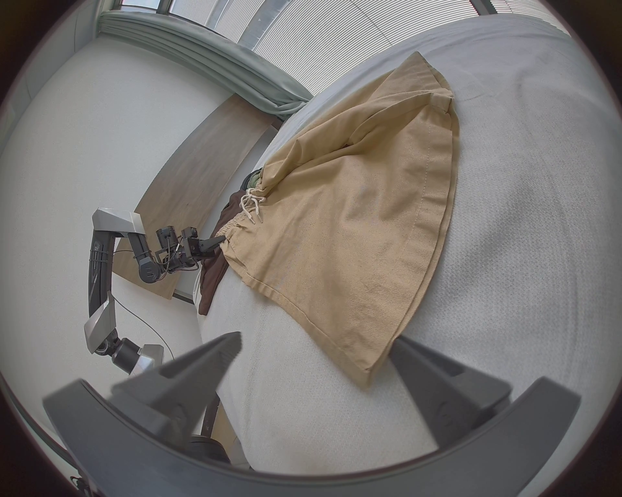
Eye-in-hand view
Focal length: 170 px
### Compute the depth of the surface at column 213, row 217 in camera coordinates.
About 0.889 m.

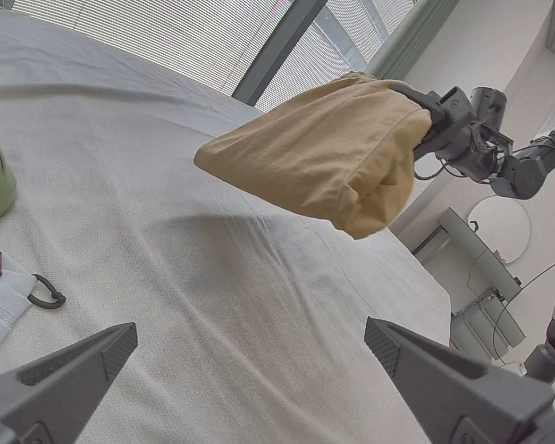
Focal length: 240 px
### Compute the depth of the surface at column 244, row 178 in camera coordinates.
About 0.244 m.

